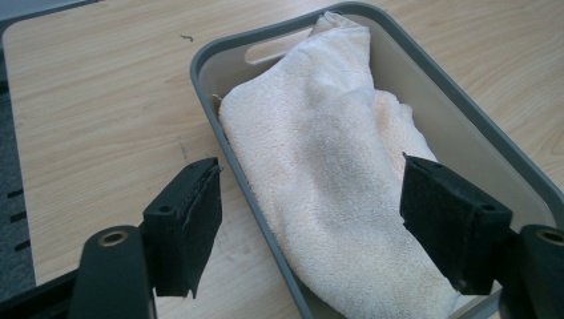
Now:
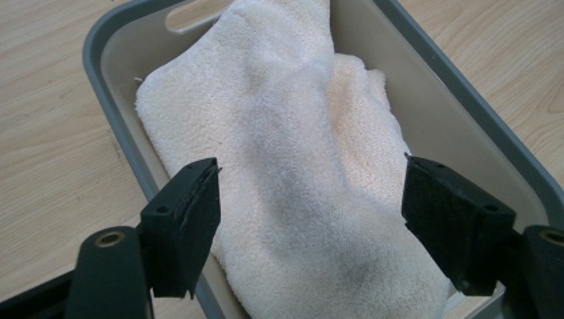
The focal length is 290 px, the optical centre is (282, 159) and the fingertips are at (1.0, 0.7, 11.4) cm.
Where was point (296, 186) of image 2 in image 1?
[353, 167]
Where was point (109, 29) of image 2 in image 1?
[208, 54]
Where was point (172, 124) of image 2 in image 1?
[249, 124]
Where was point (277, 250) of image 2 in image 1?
[331, 223]
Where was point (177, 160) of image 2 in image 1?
[251, 151]
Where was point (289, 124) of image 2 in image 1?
[347, 125]
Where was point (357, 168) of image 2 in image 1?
[394, 169]
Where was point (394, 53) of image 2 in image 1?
[420, 91]
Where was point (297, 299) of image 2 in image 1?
[348, 261]
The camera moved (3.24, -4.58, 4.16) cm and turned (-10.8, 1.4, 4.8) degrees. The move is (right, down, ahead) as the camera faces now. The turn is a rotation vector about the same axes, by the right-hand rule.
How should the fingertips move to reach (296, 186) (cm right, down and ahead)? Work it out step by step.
Same point in image 1: (353, 167)
Lens distortion: small
Corrected for the turn = (353, 167) rotated by (10.8, -1.4, -4.8) degrees = (345, 106)
Parallax in y = 106 - 186 = -80 px
Pixels from centre = 106 - 159 = -53 px
Depth = (focal length × move down - pixels from centre × move ahead) / parallax = (290 × (-4.58) - (-53) × 4.16) / (-80) = (-1328.2 - (-220.48)) / (-80) = -1107.72 / (-80) = 13.8 cm
Right of the camera = (x - centre x) × depth / focal length = (296 - 282) × 13.8 / 290 = 0.7 cm
Down from the camera = (y - centre y) × depth / focal length = (186 - 159) × 13.8 / 290 = 1.3 cm
Offset = (right, down, depth) - fingertips = (0.7, 1.3, 13.8) - (1.0, 0.7, 11.4) = (-0.3, 0.6, 2.4) cm
Would the fingertips close on that exact spot? no
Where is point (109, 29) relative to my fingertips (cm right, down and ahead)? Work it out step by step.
Same point in image 1: (208, 54)
Lens distortion: small
Corrected for the turn = (208, 54) rotated by (10.8, -1.4, -4.8) degrees = (181, -6)
Parallax in x = 181 - 109 = 72 px
Pixels from centre = 181 - 282 = -101 px
Depth = (focal length × move right - pixels from centre × move ahead) / parallax = (290 × 3.24 - (-101) × 4.16) / 72 = (939.6 - (-420.16)) / 72 = 1359.76 / 72 = 18.9 cm
Right of the camera ≈ -11.4 cm
Down from the camera ≈ -8.6 cm
Offset = (right, down, depth) - fingertips = (-11.4, -8.6, 18.9) - (1.0, 0.7, 11.4) = (-12.4, -9.3, 7.5) cm
Would the fingertips close on that exact spot? no
